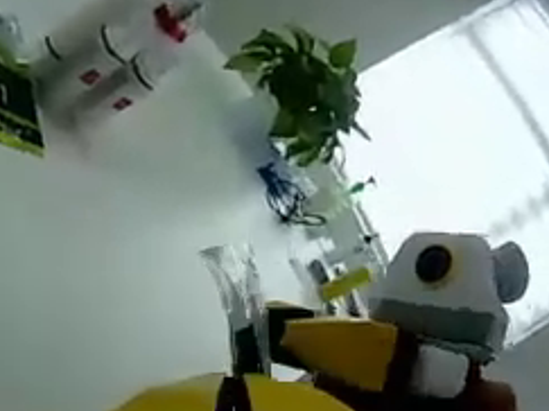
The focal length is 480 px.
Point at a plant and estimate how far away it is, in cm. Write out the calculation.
Position in the image: (308, 73)
Opposite edges: (277, 32), (340, 131)
Apparent size = √((340 - 277)² + (131 - 32)²) = 117 px
True size ≈ 31.4 cm
Distance = focal length · true size / apparent size = 480 · 31.4 / 117 = 128.8 cm
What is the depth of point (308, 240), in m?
1.33
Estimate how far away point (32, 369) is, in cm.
22.8
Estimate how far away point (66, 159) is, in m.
0.38
